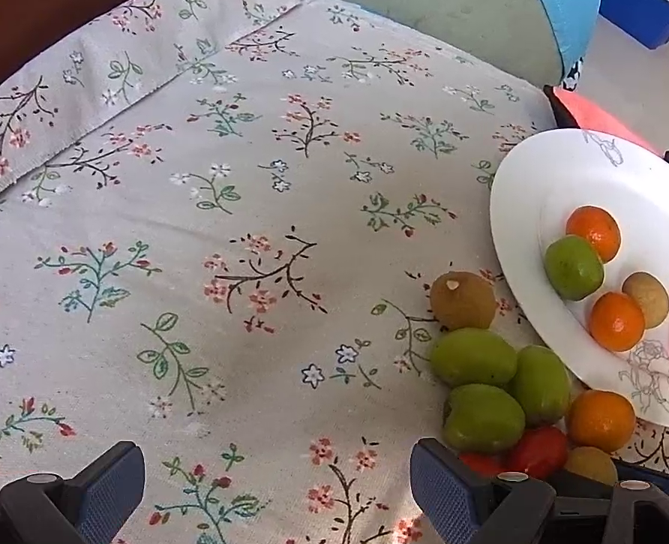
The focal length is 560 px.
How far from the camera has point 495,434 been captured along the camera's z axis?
20.6cm

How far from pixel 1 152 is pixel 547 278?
0.288 metres

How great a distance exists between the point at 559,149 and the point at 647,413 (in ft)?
0.580

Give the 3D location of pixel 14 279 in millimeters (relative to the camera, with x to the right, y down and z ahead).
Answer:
(-145, 1, 227)

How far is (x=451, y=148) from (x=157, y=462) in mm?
259

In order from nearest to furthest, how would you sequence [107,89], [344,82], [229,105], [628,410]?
[628,410], [107,89], [229,105], [344,82]

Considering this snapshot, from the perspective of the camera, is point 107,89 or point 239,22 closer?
point 107,89

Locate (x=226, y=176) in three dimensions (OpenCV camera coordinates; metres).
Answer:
(-0.055, -0.050, 0.286)

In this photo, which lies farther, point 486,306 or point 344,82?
point 344,82

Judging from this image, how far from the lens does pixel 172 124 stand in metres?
0.307

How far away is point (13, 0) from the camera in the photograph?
0.241 m

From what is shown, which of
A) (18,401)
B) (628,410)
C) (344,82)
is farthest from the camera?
(344,82)

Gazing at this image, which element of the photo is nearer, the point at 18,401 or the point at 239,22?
the point at 18,401

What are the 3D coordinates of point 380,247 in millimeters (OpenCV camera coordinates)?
(23, -12, 277)

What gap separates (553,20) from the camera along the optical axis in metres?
0.394

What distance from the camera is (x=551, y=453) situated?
208 mm

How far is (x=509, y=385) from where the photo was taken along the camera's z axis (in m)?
0.229

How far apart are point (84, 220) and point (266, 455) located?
14.4 centimetres

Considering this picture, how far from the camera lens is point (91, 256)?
0.241 metres

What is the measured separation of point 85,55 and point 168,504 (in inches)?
9.81

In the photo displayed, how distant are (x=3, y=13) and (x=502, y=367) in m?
0.303

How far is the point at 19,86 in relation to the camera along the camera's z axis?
251mm

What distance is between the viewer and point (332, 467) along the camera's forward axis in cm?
20.6
